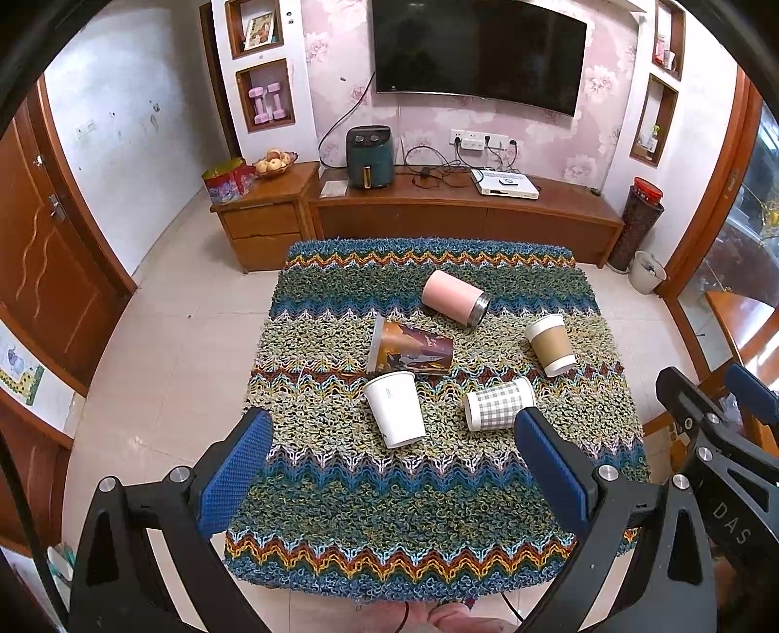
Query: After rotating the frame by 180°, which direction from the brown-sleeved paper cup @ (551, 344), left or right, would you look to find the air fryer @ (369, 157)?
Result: right
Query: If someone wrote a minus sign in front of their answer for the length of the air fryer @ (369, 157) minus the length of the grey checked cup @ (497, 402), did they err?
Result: yes
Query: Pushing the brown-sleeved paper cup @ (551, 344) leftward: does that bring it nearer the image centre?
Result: yes
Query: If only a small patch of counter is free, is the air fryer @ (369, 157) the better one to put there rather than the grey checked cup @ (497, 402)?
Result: no
